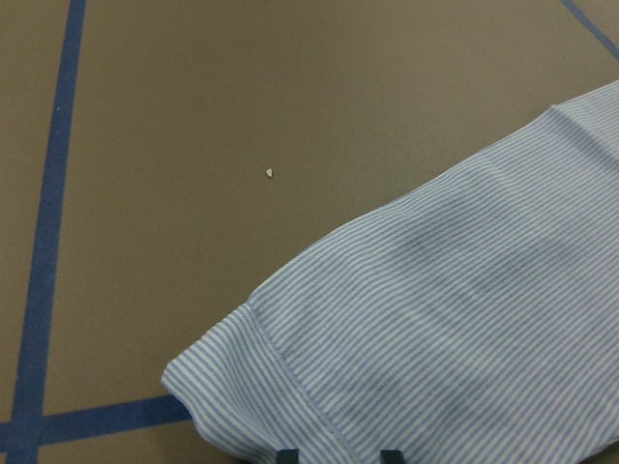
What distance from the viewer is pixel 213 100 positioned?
25.8 centimetres

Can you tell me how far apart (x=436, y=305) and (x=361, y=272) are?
0.036 metres

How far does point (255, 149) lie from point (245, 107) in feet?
0.109

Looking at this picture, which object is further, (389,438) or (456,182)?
(456,182)

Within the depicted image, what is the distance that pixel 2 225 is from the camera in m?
0.195

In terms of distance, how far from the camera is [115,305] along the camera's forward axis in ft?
0.595

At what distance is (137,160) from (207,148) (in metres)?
0.035

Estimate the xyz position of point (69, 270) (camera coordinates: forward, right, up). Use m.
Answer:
(0.187, -0.100, -0.015)

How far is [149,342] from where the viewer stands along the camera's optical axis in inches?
6.88

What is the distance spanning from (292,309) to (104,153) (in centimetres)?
12.6

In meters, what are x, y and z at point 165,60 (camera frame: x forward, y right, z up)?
(0.272, -0.087, 0.106)

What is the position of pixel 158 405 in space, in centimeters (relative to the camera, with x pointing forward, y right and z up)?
(16.2, -5.5, -6.2)

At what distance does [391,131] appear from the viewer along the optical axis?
0.263m

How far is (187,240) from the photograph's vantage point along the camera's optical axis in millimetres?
203

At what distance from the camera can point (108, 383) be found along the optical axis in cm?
16.4

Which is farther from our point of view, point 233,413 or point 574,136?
point 574,136

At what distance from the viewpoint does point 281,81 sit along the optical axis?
0.275 m

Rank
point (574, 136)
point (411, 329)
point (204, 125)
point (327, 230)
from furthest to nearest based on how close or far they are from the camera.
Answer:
point (574, 136)
point (204, 125)
point (327, 230)
point (411, 329)

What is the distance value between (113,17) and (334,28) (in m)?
0.146

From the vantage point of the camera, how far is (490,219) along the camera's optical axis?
232 millimetres

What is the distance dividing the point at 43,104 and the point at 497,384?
25.9cm

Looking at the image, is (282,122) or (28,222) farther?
(282,122)

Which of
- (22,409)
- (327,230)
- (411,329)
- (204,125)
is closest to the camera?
(22,409)
